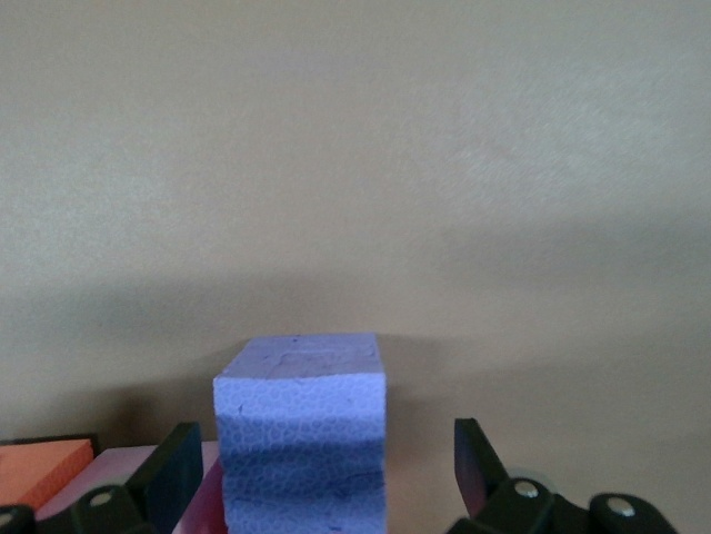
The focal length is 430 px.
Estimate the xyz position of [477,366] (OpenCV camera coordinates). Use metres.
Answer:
(0.058, 0.047, 0.208)

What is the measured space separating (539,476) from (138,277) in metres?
0.22

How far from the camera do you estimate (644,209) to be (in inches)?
7.82

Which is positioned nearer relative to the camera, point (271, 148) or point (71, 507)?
point (71, 507)

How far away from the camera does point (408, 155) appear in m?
0.20

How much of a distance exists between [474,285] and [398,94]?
0.10 m

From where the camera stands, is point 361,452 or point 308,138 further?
point 308,138

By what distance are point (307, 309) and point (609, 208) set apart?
0.15 meters

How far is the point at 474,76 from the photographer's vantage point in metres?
0.19

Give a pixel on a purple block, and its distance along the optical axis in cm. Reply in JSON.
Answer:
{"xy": [301, 427], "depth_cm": 14.4}

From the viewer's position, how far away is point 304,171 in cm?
20.0

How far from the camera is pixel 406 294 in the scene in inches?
8.05

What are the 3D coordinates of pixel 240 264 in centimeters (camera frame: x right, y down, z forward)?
(-5.6, -0.2, 20.5)

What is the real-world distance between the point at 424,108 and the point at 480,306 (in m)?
0.10

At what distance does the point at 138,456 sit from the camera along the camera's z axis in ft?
0.66

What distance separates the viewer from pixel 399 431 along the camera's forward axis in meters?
0.21

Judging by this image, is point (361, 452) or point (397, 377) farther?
point (397, 377)

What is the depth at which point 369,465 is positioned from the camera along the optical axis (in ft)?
0.48
